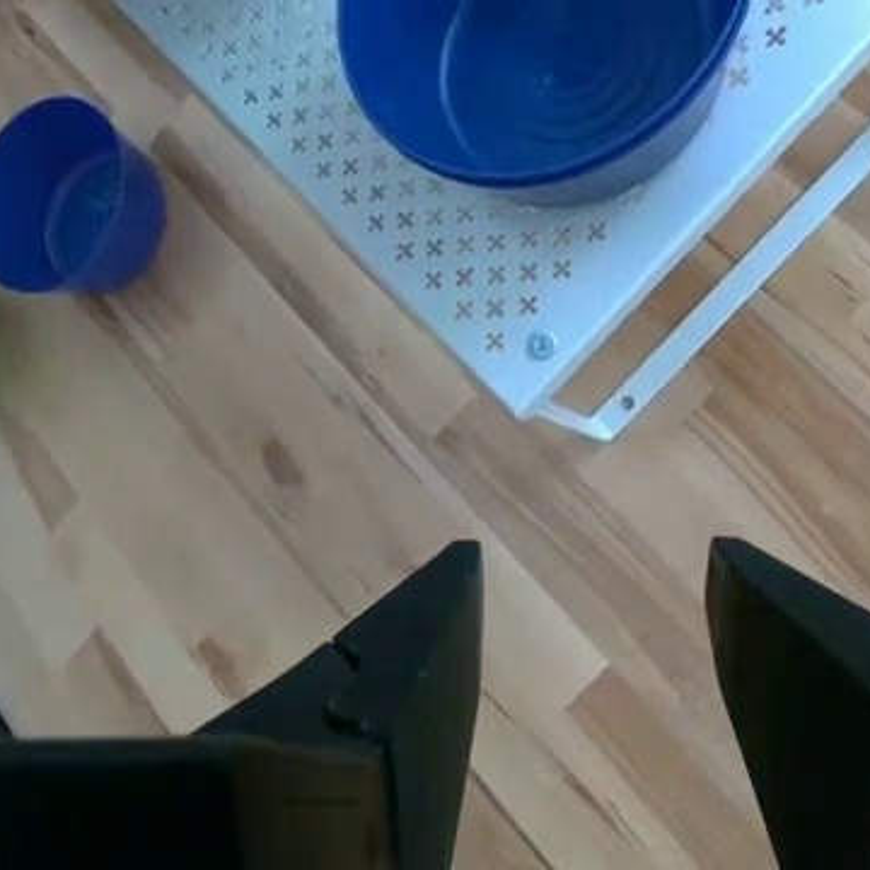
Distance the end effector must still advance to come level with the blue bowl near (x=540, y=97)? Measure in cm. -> 17.7 cm.
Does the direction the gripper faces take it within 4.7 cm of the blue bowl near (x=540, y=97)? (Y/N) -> N.
